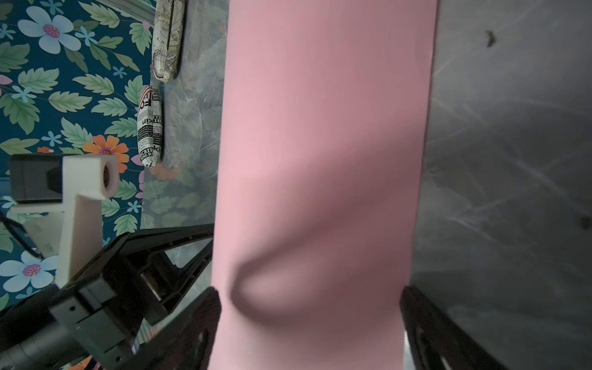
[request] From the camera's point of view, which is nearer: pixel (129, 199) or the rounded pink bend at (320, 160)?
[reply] The rounded pink bend at (320, 160), I think.
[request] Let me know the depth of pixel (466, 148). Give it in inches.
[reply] Maybe 3.3 in.
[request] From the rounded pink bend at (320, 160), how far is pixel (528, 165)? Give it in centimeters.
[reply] About 7.4 cm.
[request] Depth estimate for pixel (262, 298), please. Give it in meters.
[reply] Roughly 0.097 m.
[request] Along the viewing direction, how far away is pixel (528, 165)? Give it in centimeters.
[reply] That's 7.3 cm.
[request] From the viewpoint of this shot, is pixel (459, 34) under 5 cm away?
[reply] No
